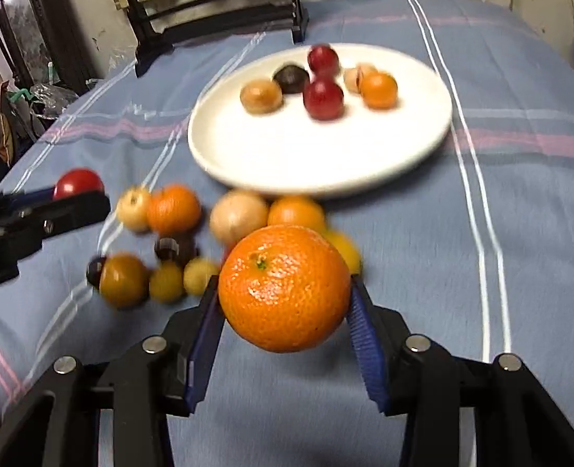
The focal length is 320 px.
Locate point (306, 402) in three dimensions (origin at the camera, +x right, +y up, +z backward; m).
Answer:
(0.011, -0.093, -0.159)

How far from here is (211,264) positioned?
20.8 cm

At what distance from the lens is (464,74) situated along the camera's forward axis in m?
0.302

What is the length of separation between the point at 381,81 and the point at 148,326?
0.290 m

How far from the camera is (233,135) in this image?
31.5 centimetres

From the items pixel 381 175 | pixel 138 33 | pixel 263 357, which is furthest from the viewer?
pixel 138 33

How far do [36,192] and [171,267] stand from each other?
105mm

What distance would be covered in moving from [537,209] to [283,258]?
0.209 meters

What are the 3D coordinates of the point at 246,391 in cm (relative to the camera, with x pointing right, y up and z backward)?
(-2.3, -9.2, -16.9)

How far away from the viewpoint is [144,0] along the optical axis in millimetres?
961

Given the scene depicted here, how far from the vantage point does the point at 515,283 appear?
0.162 metres

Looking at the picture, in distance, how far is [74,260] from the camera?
0.260m

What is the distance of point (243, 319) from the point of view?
9.8cm

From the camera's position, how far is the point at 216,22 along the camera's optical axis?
1.714 feet

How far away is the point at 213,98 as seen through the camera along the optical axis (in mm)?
330

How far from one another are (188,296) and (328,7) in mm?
634

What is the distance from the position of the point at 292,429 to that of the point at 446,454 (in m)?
0.128

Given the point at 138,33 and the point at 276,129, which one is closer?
the point at 276,129

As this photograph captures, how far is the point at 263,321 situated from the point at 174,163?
0.271m

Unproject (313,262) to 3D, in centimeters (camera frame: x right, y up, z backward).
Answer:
(0.8, -0.9, -10.2)

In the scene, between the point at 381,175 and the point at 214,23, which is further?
the point at 214,23

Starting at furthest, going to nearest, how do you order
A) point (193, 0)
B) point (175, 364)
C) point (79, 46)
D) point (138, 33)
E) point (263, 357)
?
point (79, 46)
point (138, 33)
point (193, 0)
point (263, 357)
point (175, 364)

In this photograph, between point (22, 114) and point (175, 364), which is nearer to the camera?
point (175, 364)
